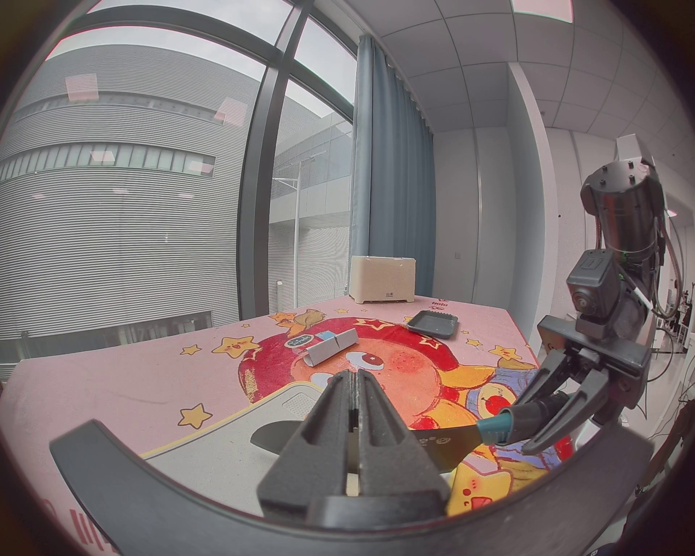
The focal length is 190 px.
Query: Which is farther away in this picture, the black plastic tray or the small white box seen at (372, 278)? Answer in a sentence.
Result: Of the black plastic tray and the small white box seen at (372, 278), the more distant from the viewpoint is the small white box.
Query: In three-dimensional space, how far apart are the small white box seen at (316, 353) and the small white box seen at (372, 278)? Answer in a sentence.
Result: Between the small white box seen at (316, 353) and the small white box seen at (372, 278), the distance is 40.3 cm.
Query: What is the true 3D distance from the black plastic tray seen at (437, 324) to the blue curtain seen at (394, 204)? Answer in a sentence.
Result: In the real scene, the black plastic tray seen at (437, 324) and the blue curtain seen at (394, 204) are separated by 87.6 cm, point to point.
